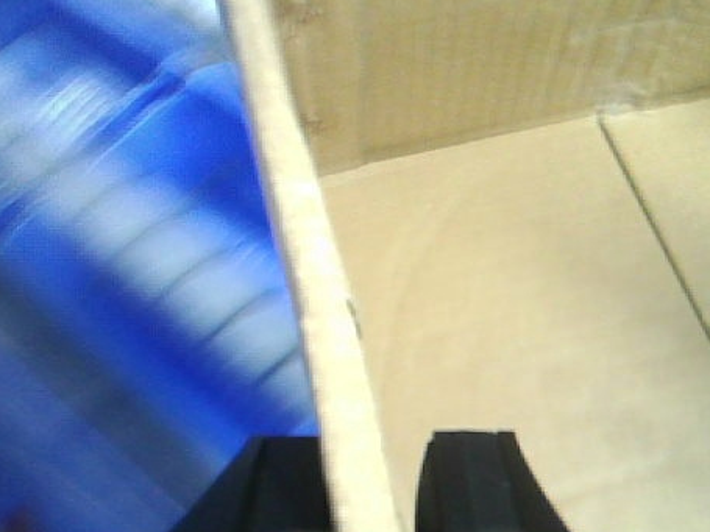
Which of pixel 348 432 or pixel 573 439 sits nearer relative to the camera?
pixel 348 432

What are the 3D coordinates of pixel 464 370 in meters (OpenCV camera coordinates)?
(0.042, 0.040, 0.297)

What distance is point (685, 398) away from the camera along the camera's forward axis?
29.3 centimetres

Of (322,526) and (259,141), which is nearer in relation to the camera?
(322,526)

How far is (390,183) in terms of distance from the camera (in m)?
0.34

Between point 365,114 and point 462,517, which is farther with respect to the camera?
point 365,114

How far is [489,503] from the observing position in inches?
3.55

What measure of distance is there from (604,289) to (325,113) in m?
0.13

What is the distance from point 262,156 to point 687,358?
0.765 feet

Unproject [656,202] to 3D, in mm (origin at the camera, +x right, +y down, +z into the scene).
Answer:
(131, -28, 334)

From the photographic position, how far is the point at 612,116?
1.160 ft

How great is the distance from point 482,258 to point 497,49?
84mm

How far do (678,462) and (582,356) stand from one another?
50mm

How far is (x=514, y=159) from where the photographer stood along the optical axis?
34.3 centimetres

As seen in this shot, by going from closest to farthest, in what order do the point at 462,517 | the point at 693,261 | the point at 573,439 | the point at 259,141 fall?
the point at 462,517, the point at 259,141, the point at 573,439, the point at 693,261

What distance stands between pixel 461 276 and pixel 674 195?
10.3 centimetres

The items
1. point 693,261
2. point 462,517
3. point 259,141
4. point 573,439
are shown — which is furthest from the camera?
point 693,261

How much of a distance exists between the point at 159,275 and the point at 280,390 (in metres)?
0.09

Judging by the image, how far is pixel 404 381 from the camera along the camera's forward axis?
296 mm

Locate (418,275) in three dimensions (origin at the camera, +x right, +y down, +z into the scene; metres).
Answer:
(0.026, 0.004, 0.318)

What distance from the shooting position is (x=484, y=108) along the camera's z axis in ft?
1.08

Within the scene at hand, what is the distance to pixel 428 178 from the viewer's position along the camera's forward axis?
33.9cm

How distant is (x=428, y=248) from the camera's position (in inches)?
12.74
